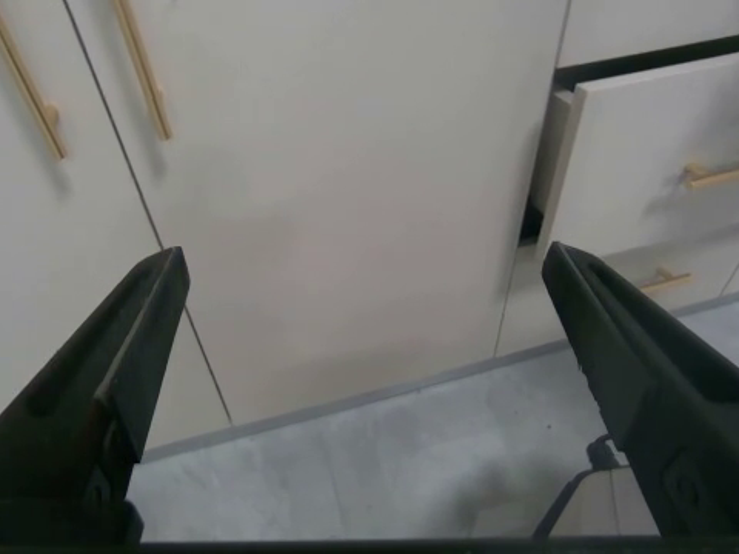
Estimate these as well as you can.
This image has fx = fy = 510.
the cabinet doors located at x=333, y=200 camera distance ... 16.1 in
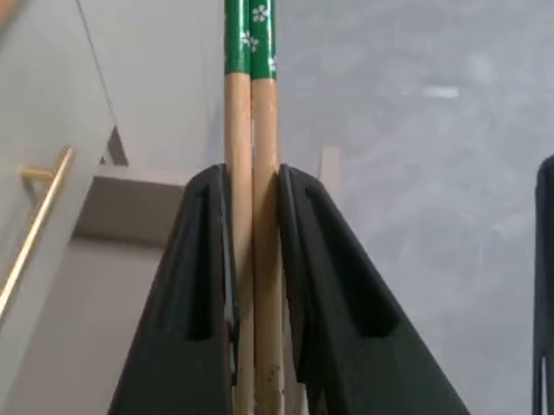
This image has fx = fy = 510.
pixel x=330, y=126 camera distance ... 42.0 in
